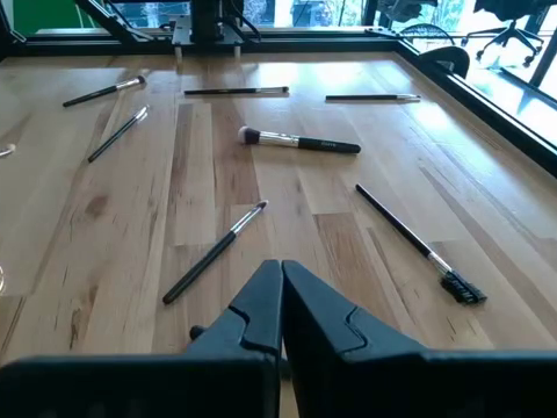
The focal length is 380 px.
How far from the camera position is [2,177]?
360 millimetres

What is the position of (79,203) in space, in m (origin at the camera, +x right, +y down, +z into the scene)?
(-0.186, -0.005, 0.338)

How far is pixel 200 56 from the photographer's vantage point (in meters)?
0.673

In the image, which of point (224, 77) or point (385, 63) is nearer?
point (224, 77)

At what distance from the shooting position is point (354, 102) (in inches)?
21.63

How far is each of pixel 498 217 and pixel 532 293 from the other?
0.089 meters

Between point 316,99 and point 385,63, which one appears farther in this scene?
point 385,63

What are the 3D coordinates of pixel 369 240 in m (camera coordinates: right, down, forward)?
(0.077, 0.027, 0.327)

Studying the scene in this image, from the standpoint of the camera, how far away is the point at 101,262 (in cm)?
28.6

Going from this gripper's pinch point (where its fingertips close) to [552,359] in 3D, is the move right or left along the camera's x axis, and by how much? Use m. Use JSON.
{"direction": "right", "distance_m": 0.023}

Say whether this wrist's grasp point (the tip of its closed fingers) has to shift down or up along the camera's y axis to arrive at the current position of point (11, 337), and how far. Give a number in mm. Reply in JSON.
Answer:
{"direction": "down", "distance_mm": 65}

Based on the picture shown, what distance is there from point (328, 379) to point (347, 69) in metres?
0.659

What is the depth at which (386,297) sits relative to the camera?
28.2cm

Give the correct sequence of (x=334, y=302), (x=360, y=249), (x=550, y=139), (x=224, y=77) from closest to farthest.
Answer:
1. (x=334, y=302)
2. (x=360, y=249)
3. (x=550, y=139)
4. (x=224, y=77)

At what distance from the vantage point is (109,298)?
10.26 inches

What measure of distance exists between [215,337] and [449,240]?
12.36 inches

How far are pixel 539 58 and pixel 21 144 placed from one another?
13.008 ft

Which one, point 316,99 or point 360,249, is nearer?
point 360,249

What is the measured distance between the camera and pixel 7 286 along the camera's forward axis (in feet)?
0.856

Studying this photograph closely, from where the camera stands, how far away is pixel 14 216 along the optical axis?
12.49 inches

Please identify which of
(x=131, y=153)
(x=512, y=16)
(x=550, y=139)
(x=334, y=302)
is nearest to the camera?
(x=334, y=302)

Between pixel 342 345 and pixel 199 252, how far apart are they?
25.2cm

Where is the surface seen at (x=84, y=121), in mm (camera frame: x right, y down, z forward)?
(-249, -112, 461)

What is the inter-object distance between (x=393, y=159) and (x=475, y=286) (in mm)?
179

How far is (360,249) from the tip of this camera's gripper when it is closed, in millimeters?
219

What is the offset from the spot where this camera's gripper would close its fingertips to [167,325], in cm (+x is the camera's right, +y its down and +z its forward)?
(-7.7, 6.0, 13.9)

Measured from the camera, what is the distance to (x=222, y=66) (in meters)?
0.637
